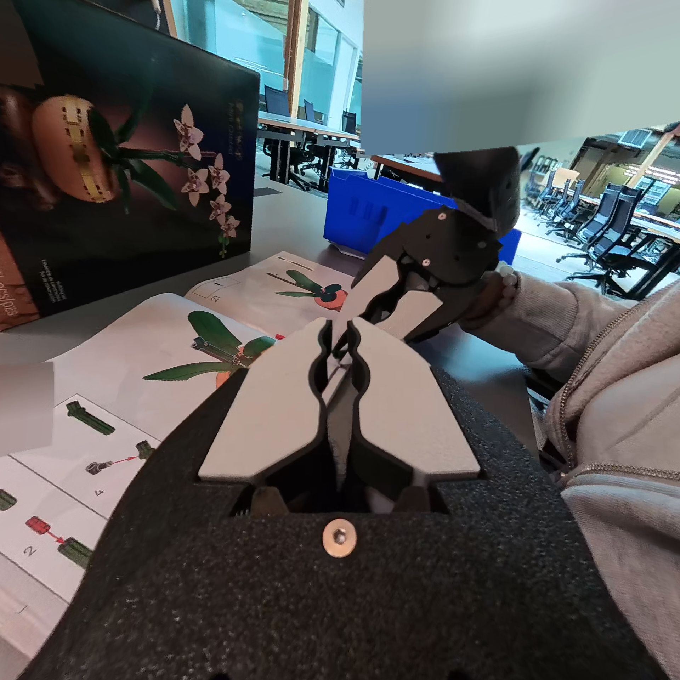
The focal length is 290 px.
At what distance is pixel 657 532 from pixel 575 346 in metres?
0.18

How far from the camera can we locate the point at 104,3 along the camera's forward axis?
0.858 feet

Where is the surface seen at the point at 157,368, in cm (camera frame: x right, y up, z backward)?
(-12.9, -2.0, -20.2)

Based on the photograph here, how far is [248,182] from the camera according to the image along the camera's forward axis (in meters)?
0.34

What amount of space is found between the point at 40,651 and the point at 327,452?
0.478 ft

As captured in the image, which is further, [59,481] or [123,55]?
[123,55]

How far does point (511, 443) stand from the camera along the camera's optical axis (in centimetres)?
6.9

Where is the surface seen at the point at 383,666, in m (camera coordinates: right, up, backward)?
(0.006, -0.043, -0.037)

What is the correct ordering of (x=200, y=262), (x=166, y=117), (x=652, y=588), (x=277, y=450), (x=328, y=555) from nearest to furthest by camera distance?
1. (x=328, y=555)
2. (x=277, y=450)
3. (x=652, y=588)
4. (x=166, y=117)
5. (x=200, y=262)

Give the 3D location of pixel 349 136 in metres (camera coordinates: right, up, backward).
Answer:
(0.120, 2.604, -3.652)

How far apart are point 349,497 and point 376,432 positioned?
11.3cm

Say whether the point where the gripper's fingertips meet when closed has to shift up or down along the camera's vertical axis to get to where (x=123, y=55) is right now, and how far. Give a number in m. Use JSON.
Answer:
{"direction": "up", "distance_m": 0.183}

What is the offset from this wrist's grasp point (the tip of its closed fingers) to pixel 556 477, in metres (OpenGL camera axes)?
(0.165, -0.113, -0.073)

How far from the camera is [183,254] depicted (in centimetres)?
30.5

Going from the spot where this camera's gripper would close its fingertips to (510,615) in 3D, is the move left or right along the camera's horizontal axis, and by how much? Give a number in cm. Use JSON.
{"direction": "right", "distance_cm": 2.4}

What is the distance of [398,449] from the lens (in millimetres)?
69

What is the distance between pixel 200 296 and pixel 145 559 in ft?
0.86

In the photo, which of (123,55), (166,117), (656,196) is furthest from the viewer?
(656,196)

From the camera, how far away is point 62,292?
0.22 m

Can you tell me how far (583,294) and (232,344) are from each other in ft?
1.06

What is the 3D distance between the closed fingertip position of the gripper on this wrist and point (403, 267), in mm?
120

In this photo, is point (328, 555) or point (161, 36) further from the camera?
point (161, 36)

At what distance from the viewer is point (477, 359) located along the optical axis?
317 millimetres

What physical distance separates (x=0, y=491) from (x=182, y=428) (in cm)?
13.5

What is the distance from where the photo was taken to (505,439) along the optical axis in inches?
2.77

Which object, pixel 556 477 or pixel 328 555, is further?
pixel 556 477

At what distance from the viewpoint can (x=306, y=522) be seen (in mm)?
52
